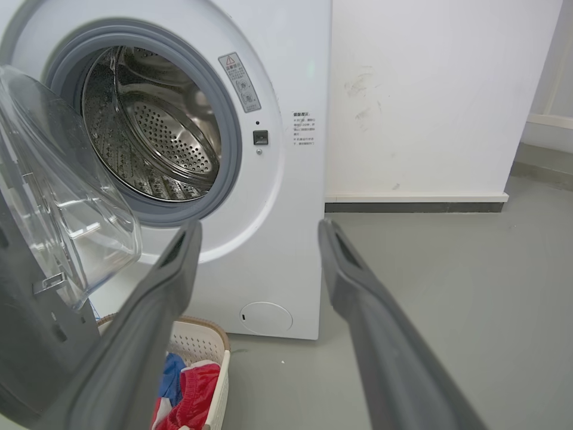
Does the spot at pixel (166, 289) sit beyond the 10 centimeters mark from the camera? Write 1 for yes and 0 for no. 0
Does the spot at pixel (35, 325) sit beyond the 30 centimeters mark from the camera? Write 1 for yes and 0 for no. 0
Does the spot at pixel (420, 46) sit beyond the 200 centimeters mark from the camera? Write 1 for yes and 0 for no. 0
